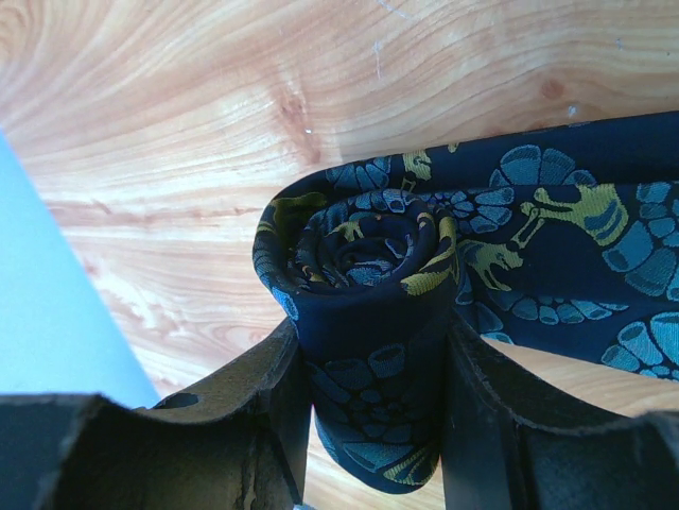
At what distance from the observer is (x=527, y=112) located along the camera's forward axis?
116 mm

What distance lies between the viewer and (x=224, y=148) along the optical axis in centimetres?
20.7

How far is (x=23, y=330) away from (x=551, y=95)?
0.500m

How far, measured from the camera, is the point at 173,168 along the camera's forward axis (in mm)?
242

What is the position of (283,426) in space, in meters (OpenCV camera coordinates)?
(-0.010, 0.030, 0.082)

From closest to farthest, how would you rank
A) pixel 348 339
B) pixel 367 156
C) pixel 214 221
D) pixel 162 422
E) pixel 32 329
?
1. pixel 162 422
2. pixel 348 339
3. pixel 367 156
4. pixel 214 221
5. pixel 32 329

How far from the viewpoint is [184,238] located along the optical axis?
27.3 cm

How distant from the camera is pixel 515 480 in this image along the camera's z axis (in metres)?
0.056

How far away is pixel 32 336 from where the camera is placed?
458mm

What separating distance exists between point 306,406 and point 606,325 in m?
0.084

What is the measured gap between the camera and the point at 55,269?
0.469 metres

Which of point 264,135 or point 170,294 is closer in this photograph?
point 264,135

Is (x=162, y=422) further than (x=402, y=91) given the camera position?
No

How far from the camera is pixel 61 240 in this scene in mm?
472

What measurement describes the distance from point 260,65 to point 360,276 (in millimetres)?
94

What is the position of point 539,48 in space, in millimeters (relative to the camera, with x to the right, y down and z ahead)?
(49, -50, 107)

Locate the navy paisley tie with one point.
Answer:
[369, 250]

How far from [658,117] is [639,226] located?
0.024 metres
